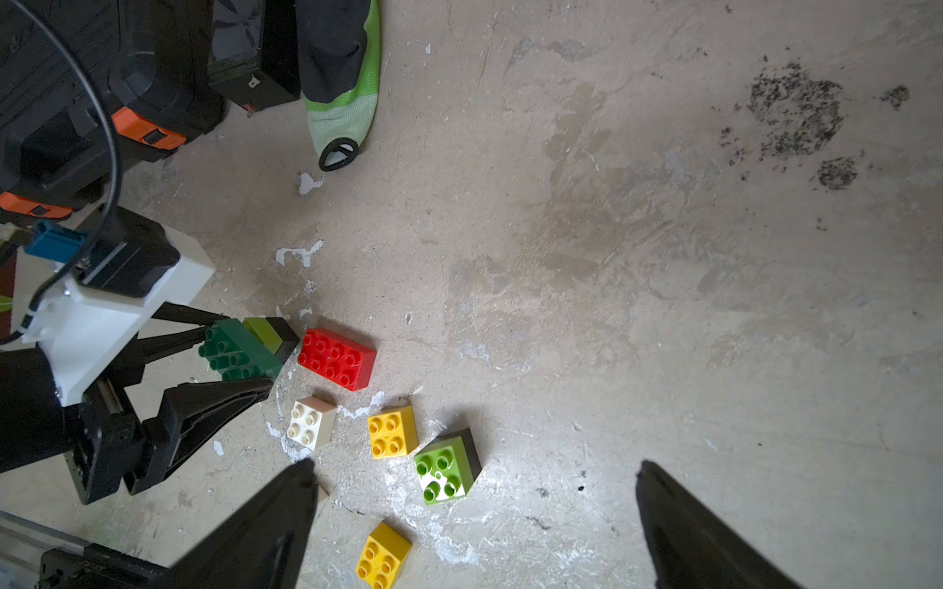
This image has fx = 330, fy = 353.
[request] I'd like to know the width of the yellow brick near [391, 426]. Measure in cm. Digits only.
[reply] 3.7
